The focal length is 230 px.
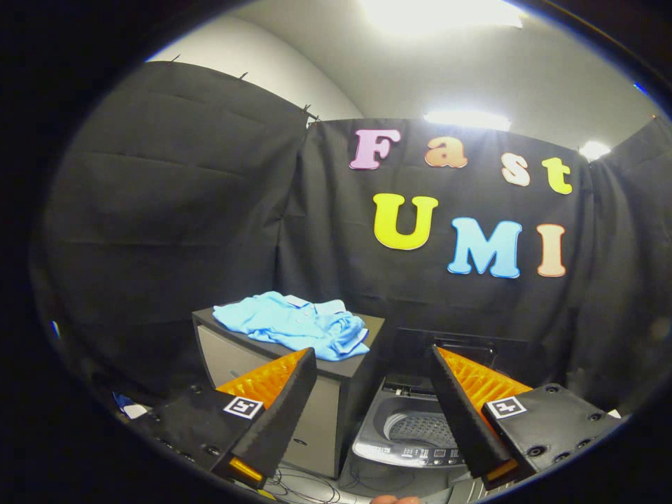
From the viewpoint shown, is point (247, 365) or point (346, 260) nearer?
point (247, 365)

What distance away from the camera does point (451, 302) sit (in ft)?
2.99

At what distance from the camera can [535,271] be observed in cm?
75.3

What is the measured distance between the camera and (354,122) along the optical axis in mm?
1192

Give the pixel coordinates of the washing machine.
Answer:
(407, 435)

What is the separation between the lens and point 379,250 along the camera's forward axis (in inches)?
42.72

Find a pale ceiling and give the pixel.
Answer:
[484, 70]

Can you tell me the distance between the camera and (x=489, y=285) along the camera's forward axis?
845 millimetres

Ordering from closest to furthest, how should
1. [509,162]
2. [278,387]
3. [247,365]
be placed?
[278,387] → [247,365] → [509,162]

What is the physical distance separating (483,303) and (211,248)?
48.39 inches

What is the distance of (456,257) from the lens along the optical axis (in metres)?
0.93

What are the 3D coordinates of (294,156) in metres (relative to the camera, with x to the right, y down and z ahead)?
(-0.260, -0.624, 1.201)

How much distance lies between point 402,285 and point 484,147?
0.96 metres

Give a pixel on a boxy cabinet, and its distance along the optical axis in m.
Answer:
(323, 419), 0.333 m

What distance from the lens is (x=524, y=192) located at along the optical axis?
808 millimetres

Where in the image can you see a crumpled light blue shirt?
[295, 324]

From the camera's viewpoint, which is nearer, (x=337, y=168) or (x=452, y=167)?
(x=452, y=167)

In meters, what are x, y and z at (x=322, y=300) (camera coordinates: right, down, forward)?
(-0.073, 0.277, 1.124)

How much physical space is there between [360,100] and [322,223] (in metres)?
2.57

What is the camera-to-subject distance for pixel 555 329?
66.3cm

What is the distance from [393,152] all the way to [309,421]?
52.36 inches
